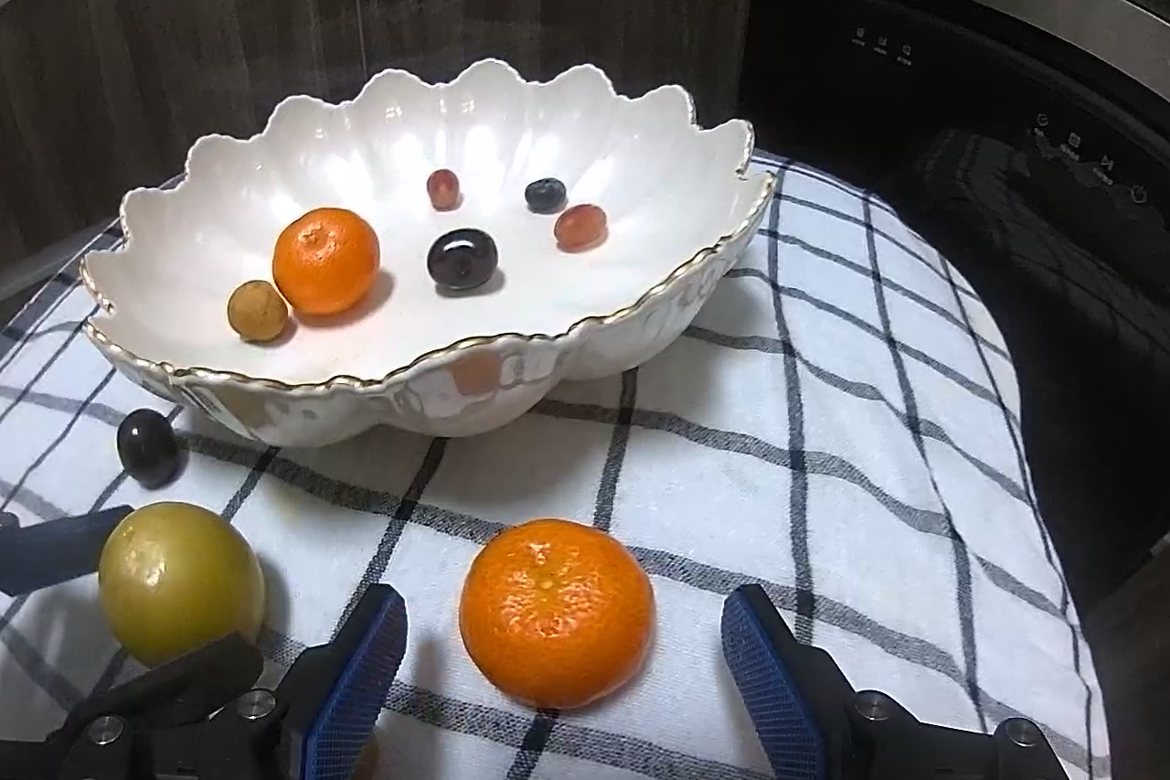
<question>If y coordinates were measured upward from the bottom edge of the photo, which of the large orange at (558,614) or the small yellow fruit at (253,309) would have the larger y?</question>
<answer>the small yellow fruit</answer>
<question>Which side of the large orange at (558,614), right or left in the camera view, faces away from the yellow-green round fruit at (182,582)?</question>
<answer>right</answer>
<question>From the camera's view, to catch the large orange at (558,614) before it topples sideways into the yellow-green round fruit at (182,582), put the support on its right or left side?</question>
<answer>left</answer>
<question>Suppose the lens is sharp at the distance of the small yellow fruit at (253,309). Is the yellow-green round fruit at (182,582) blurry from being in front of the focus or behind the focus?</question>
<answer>in front of the focus</answer>
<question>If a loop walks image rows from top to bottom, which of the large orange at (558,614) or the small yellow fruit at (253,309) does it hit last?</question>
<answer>the large orange</answer>
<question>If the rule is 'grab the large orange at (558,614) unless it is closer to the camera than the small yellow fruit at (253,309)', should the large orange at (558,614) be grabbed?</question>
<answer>no</answer>
